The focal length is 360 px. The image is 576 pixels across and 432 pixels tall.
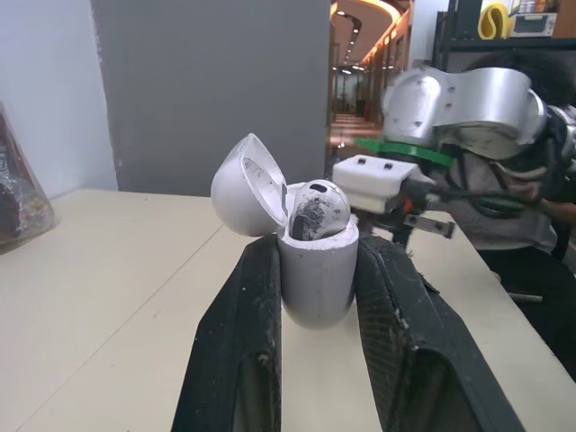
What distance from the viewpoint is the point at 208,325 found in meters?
0.064

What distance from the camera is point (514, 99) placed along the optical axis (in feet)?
0.810

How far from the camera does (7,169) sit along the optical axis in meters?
0.494

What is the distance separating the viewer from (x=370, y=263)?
0.077m

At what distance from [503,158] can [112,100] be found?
0.801 metres

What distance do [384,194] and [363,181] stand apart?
16mm

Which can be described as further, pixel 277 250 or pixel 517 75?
pixel 517 75

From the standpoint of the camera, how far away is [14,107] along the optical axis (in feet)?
1.928

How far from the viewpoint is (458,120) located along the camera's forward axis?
10.02 inches

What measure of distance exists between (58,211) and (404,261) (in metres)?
0.705

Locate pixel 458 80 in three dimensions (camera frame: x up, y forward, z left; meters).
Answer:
(0.103, 0.264, -0.127)

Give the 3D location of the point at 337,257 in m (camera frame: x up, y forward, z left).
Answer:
(-0.009, 0.080, -0.011)

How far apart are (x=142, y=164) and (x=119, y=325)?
578 millimetres

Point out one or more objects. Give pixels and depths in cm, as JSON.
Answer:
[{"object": "glossy white earbud case", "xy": [318, 280], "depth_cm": 8.1}]

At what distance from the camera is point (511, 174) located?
30.4 cm

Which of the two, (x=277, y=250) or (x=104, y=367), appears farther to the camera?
(x=104, y=367)

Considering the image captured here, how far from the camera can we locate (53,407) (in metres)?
0.251

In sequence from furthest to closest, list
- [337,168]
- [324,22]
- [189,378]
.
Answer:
[324,22] > [337,168] > [189,378]
